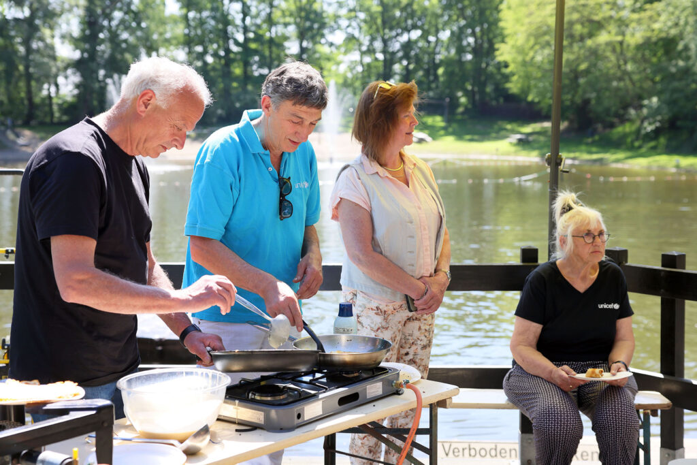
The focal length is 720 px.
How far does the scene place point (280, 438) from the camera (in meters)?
1.38

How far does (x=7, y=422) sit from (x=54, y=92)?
125 feet

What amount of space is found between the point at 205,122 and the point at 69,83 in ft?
31.6

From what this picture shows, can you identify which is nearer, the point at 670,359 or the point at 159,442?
the point at 159,442

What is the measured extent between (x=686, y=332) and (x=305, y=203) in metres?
5.24

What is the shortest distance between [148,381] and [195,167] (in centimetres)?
78

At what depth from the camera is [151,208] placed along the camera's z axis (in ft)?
50.2

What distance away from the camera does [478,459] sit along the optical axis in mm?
3006

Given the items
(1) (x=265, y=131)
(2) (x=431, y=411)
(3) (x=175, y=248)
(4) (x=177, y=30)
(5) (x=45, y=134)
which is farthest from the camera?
(4) (x=177, y=30)

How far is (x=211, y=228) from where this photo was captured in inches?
74.5

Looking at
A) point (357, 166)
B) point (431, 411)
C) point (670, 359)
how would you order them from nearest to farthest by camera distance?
point (431, 411)
point (357, 166)
point (670, 359)

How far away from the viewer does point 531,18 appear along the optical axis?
1463 inches

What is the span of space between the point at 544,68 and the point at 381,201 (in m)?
36.2

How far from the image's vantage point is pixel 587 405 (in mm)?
2521

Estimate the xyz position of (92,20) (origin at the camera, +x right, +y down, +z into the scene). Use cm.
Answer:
(-1351, -1119, 3800)

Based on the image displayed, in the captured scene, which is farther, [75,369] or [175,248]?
[175,248]

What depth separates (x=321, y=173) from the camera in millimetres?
22109

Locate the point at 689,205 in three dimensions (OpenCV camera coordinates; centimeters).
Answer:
(756, -60, 1592)

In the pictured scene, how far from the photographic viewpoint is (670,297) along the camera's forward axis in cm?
288

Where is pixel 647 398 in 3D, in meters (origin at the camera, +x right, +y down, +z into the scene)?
(1.10, 0.61, 2.65)

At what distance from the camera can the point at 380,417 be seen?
5.06ft

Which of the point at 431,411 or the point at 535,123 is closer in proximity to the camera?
the point at 431,411

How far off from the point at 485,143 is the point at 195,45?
57.4ft
